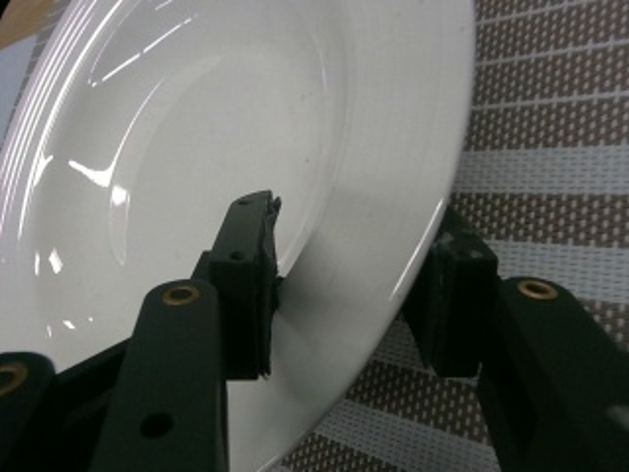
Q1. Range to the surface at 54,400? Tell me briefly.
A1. The depth is 0.055 m.

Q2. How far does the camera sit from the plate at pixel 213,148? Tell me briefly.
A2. Approximately 0.158 m.

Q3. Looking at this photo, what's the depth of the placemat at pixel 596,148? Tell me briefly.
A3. Looks like 0.097 m.

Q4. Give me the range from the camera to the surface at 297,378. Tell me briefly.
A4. Depth: 0.083 m.

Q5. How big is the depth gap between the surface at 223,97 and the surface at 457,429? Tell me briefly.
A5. By about 0.063 m.

